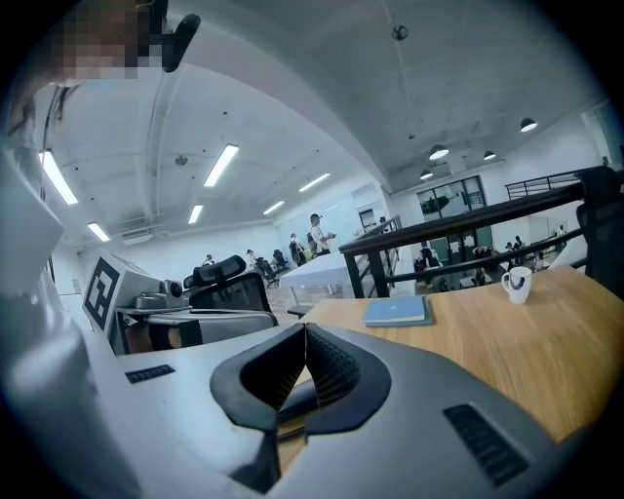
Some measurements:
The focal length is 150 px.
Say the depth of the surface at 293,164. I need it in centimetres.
405.6

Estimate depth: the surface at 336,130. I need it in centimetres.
135.0

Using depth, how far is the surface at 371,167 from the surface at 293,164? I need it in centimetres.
243.0

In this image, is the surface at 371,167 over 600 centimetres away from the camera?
No

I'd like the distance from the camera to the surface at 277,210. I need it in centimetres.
598.2

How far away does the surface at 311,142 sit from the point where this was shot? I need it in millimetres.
3301

